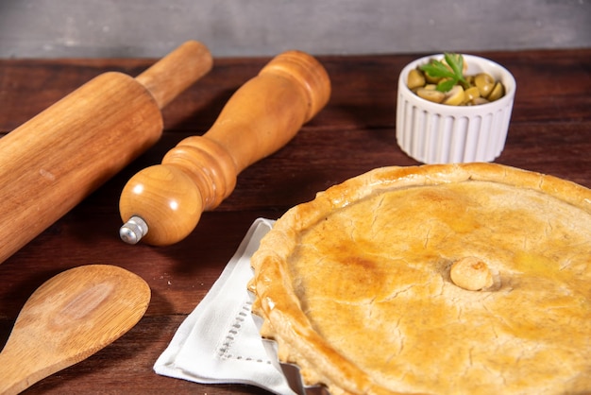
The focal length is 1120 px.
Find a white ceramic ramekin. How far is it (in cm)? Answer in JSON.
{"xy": [454, 121], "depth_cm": 80.1}
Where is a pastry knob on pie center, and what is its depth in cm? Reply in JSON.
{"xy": [471, 274], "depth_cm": 61.5}
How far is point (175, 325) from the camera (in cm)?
69.3
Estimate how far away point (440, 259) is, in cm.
64.2
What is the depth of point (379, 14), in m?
1.042
